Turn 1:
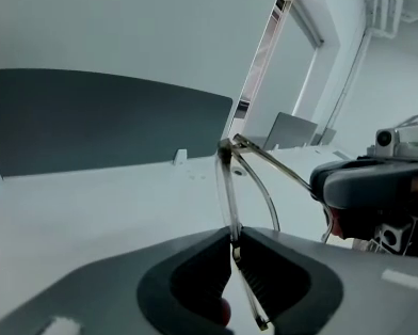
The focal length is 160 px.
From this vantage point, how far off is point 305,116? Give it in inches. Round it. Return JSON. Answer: {"value_in": 53}
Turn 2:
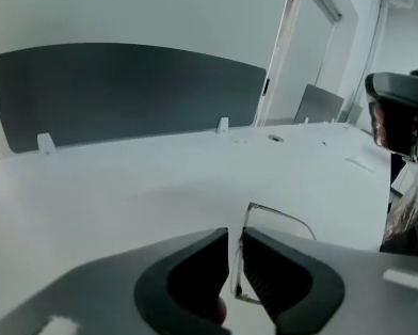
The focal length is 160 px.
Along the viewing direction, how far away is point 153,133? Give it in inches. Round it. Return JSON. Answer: {"value_in": 19}
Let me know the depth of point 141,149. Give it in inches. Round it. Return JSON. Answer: {"value_in": 17}
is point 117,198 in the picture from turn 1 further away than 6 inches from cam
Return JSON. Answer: {"value": true}
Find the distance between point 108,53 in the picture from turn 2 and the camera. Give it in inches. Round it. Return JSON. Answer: {"value_in": 12}
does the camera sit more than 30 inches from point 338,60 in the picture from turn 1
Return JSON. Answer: {"value": true}
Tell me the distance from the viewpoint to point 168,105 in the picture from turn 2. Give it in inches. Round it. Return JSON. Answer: {"value_in": 18}
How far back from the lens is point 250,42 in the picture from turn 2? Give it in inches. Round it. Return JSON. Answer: {"value_in": 25}
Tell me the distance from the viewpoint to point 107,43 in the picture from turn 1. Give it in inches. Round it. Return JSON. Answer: {"value_in": 15}
